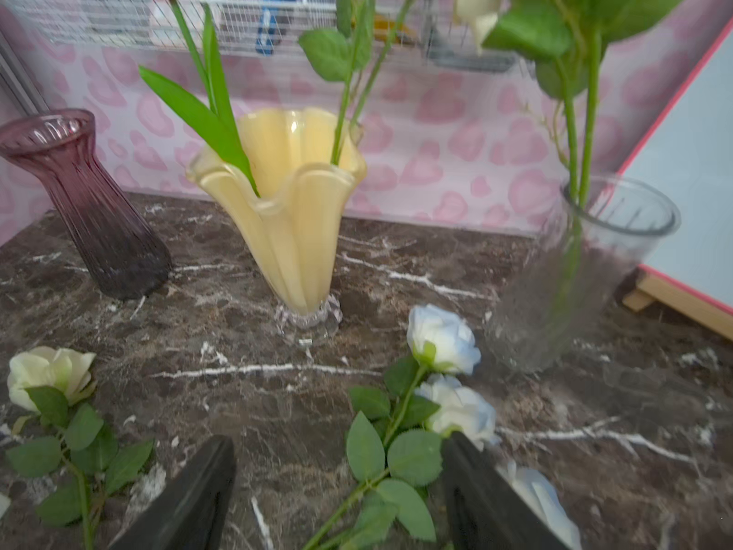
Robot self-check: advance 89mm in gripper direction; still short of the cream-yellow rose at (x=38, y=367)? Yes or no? yes
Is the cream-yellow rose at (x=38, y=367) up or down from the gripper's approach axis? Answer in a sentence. Go down.
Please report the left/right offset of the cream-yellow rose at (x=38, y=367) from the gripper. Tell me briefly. Maybe 318mm to the left.
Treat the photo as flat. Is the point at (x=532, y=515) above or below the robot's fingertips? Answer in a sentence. In the photo, the point at (x=532, y=515) is below the robot's fingertips.
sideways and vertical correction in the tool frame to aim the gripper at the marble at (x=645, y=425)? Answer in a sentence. Move the gripper 322mm to the right and 183mm down.
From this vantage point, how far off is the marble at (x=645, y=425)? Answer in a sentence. That's 318mm.
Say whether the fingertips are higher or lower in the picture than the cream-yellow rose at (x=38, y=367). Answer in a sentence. In the picture, the fingertips appear lower than the cream-yellow rose at (x=38, y=367).
